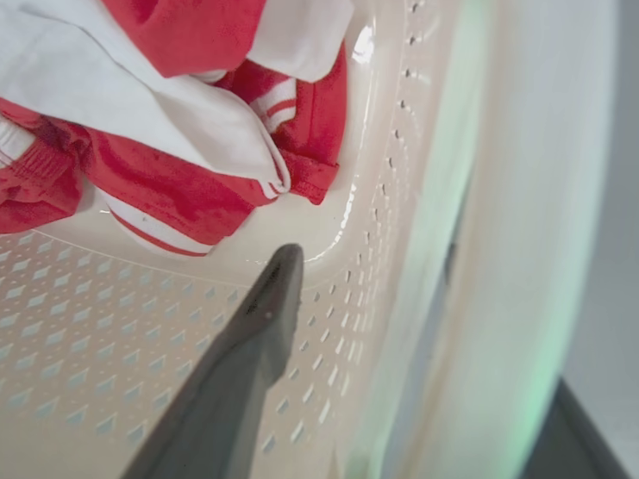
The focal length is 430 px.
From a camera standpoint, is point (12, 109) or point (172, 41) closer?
point (172, 41)

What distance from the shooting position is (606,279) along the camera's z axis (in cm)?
20.1

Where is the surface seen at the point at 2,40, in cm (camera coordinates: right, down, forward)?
(-12.0, -7.6, 16.9)

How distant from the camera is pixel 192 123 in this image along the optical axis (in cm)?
18.7

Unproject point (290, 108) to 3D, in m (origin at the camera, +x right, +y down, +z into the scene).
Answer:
(-0.013, -0.059, 0.193)

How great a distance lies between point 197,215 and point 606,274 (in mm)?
213

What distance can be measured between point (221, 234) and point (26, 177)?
0.296 feet

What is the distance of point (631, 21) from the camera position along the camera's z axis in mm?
161

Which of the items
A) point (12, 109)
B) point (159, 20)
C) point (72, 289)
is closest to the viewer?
point (159, 20)

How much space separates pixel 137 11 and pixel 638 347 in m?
0.269

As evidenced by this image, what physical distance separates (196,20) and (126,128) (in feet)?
0.183

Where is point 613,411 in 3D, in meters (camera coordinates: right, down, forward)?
(0.165, 0.098, 0.224)

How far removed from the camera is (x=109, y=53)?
16.5 centimetres

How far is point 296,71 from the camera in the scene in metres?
0.178

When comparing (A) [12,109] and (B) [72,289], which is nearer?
(A) [12,109]

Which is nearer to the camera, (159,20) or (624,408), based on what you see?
(159,20)

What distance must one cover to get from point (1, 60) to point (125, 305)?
0.404ft

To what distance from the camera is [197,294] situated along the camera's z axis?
0.239 m

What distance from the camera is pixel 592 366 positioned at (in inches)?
8.57

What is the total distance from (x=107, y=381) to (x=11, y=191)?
0.340ft

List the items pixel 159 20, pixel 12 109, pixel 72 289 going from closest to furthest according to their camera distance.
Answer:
1. pixel 159 20
2. pixel 12 109
3. pixel 72 289

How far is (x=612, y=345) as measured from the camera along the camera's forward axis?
0.692ft

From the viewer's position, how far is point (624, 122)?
174 millimetres
